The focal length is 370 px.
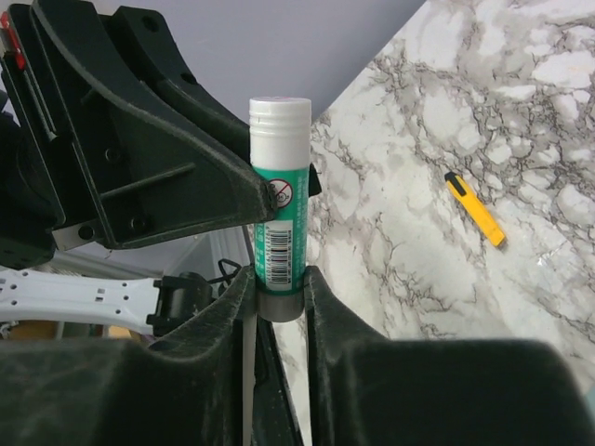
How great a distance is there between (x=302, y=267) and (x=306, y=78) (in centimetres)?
55.2

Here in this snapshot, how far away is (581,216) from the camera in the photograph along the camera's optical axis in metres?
0.302

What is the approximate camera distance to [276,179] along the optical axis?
0.117 m

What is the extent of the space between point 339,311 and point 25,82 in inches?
6.12

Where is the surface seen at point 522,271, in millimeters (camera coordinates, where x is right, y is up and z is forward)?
(196, -41, 320)

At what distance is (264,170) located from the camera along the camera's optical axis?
117 millimetres

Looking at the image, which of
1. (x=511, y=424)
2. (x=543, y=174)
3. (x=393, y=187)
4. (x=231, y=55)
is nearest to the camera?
(x=511, y=424)

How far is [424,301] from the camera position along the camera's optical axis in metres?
0.374

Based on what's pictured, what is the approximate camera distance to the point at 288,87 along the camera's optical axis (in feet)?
2.038

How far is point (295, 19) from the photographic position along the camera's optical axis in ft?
1.810

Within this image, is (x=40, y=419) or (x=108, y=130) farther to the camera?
(x=108, y=130)

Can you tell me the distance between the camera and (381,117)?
51.7 centimetres

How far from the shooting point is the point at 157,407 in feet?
0.136

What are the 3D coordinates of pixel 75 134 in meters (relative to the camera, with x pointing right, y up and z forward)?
(-0.088, 0.036, 0.141)

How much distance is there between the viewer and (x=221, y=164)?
121mm

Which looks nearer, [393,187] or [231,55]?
[393,187]

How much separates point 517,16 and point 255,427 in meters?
0.510

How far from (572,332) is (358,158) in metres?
0.326

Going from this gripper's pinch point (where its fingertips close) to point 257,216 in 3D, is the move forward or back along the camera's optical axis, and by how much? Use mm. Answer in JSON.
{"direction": "back", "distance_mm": 30}

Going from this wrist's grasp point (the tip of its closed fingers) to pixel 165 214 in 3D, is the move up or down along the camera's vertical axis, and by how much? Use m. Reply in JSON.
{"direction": "up", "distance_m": 0.024}

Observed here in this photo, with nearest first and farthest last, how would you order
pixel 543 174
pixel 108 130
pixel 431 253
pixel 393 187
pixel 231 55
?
1. pixel 108 130
2. pixel 543 174
3. pixel 431 253
4. pixel 393 187
5. pixel 231 55

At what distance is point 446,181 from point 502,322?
157mm

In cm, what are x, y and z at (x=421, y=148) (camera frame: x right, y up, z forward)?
(14.9, 9.5, 44.8)

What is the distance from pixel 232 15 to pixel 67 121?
46.5 cm

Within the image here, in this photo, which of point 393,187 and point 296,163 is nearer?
point 296,163

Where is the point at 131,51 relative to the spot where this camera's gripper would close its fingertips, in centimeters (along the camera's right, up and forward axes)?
(-6.9, 9.7, 1.1)

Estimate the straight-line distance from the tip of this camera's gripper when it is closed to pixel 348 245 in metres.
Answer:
0.335
